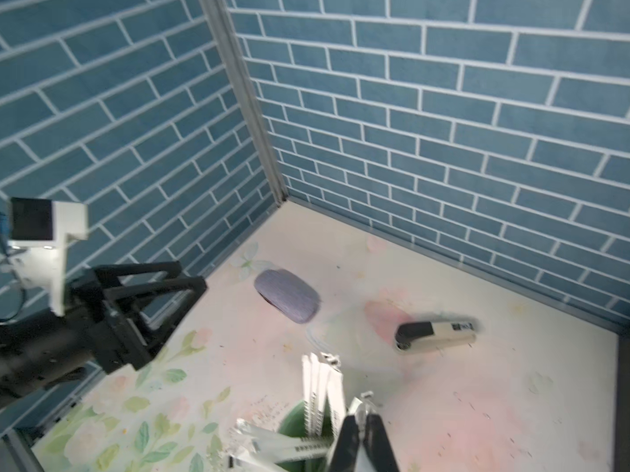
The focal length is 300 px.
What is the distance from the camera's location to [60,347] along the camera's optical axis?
0.897ft

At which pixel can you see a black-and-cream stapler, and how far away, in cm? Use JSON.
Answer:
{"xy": [436, 336], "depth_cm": 50.8}

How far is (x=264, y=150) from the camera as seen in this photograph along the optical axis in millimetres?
862

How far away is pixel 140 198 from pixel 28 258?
0.442 m

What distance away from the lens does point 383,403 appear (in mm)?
494

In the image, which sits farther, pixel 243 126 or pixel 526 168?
pixel 243 126

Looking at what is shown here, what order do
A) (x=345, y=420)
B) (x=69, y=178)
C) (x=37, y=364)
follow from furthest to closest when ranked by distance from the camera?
(x=69, y=178)
(x=37, y=364)
(x=345, y=420)

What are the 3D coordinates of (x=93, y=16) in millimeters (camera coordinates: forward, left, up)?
(542, 339, 317)

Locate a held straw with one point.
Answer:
(362, 409)

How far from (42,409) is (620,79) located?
1059 mm

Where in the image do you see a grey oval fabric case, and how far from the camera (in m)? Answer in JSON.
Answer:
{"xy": [289, 300], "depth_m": 0.637}

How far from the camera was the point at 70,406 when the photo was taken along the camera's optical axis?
650 mm

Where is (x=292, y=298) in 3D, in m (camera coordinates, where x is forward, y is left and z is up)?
(0.638, 0.043, -0.126)

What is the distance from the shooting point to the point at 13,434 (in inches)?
23.95

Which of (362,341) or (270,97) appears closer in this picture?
(362,341)

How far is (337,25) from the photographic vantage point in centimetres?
53.3

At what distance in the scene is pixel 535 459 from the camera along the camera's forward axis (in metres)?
0.395

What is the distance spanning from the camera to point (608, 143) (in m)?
0.354

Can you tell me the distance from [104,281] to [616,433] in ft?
2.303

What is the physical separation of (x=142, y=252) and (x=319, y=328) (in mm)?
412
